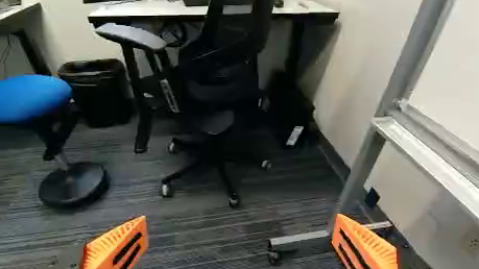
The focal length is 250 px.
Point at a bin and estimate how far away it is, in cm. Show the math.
Position in the image: (97, 93)
Edges: (89, 61), (103, 127)
Span in pixels = √((103 − 89)² + (127 − 61)²) = 67 px
Actual span ≈ 45.1 cm
Depth = focal length × actual span / span in pixels = 250 × 45.1 / 67 = 168.3 cm
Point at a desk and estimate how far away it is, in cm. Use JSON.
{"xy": [195, 9], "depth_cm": 124.2}
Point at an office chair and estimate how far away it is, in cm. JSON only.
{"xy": [225, 62], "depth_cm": 90.7}
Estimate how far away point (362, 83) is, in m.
1.22
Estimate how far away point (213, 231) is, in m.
1.17
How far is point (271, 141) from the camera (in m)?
1.73
